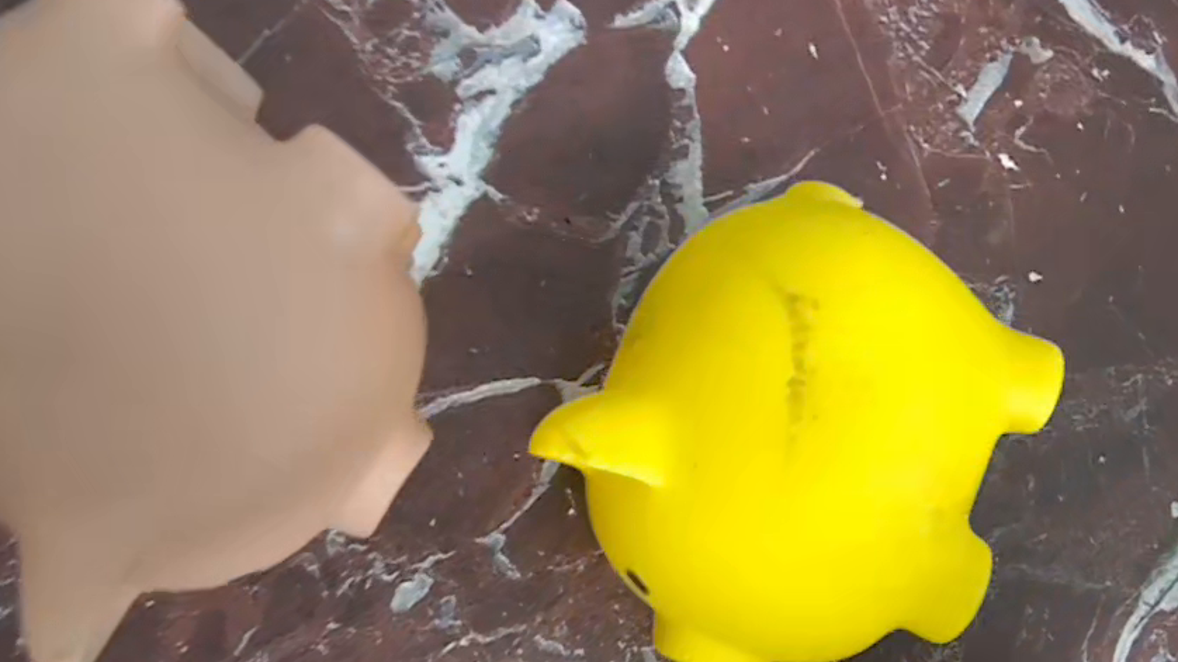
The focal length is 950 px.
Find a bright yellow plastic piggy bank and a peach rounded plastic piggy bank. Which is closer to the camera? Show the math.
Bright yellow plastic piggy bank: at (804, 408), depth ≈ 20.8 cm
Peach rounded plastic piggy bank: at (120, 308), depth ≈ 16.3 cm
Comparison: 16.3 < 20.8
Closer: peach rounded plastic piggy bank
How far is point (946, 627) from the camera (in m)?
0.23
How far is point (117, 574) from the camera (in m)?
0.18
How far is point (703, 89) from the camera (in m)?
0.31
